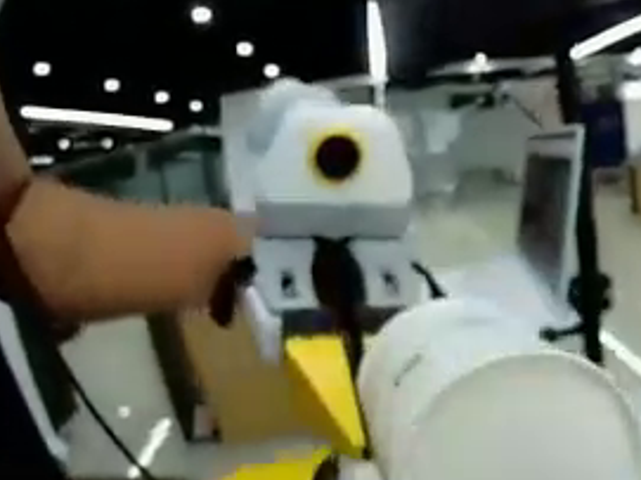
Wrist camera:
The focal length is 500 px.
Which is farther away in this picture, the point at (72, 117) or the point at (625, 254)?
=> The point at (72, 117)
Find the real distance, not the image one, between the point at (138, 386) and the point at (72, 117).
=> 4.32 m
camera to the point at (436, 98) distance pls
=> 6.23 m
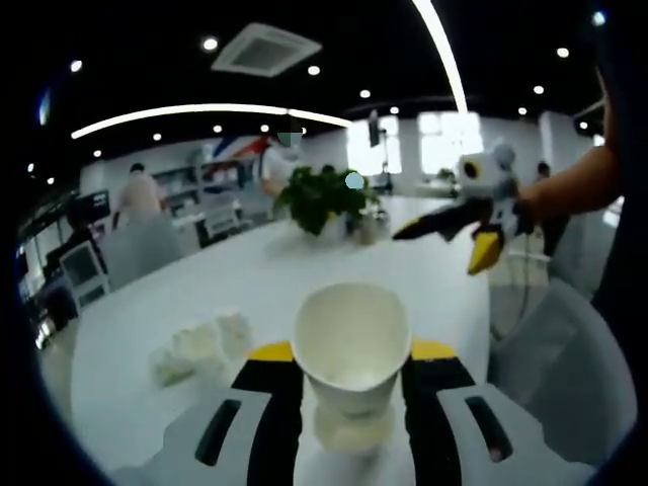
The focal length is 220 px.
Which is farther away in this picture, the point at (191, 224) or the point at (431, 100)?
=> The point at (431, 100)
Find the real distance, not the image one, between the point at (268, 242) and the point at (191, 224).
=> 2.06 m
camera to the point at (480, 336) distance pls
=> 0.30 m
